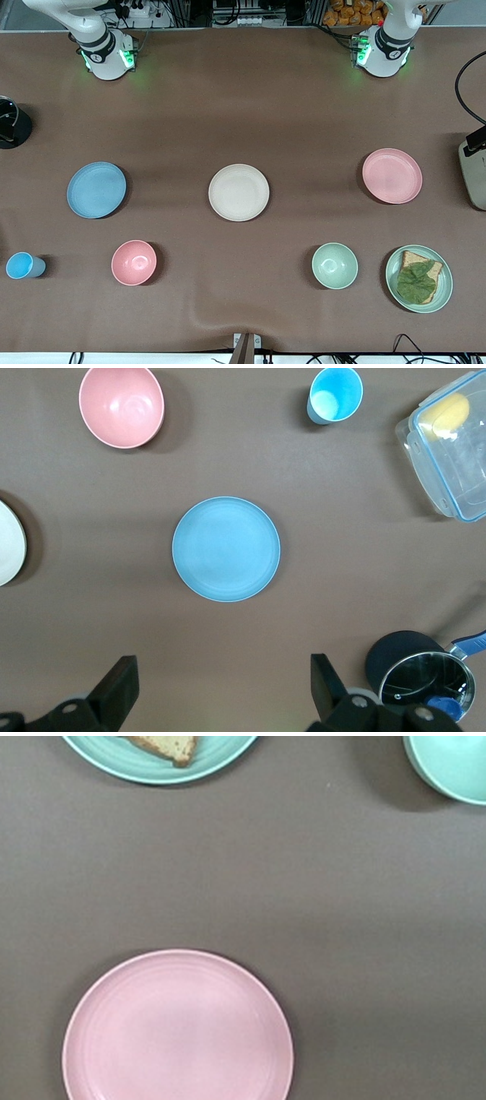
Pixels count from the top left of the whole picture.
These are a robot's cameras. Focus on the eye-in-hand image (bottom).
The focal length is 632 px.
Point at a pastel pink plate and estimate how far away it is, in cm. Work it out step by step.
Location: (178, 1058)
Endpoints: (62, 1060), (293, 1060)
Apparent span = 293 − 62 = 231 px
Real span ≈ 20.1 cm
Distance = focal length × real span ÷ apparent span = 632 × 20.1 ÷ 231 = 55.0 cm
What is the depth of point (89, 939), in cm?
54.9
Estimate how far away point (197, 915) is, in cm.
54.9
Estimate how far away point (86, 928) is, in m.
0.55
